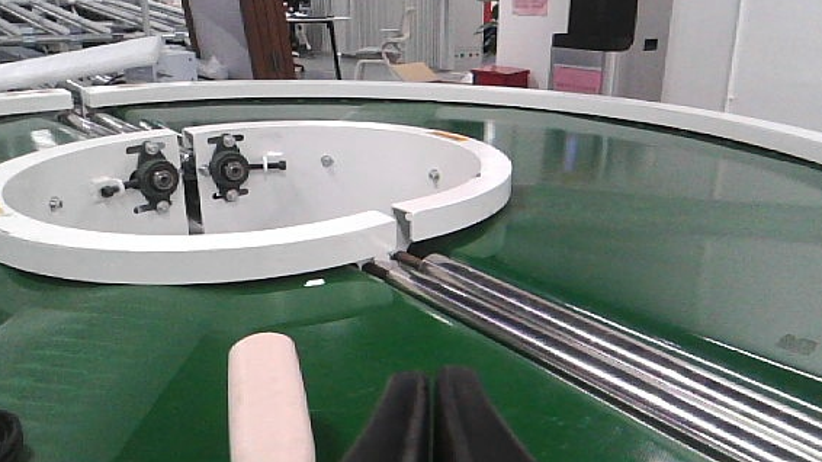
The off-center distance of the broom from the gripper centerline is 7 cm to the left.
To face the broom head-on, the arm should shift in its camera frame down.
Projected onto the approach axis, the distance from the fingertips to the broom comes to 18 cm.
